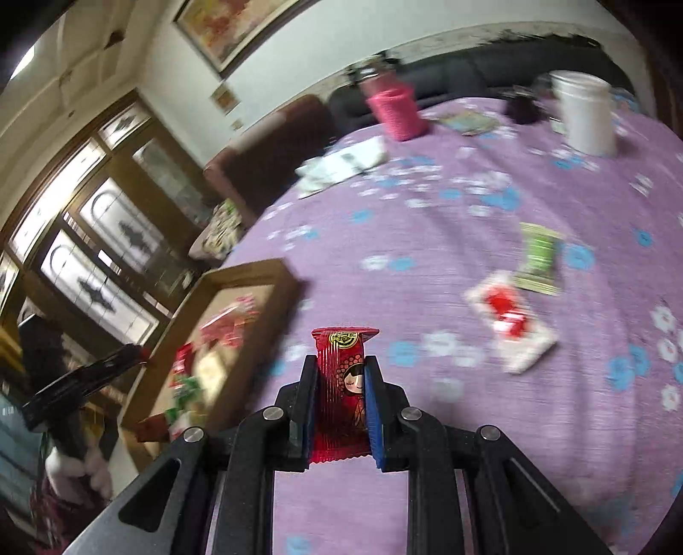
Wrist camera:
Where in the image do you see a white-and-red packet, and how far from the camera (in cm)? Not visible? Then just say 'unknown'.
(510,325), 14.1cm
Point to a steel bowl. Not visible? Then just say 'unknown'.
unknown
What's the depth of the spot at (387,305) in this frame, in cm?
22.3
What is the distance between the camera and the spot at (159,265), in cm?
254.3
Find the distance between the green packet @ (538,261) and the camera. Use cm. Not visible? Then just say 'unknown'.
15.0
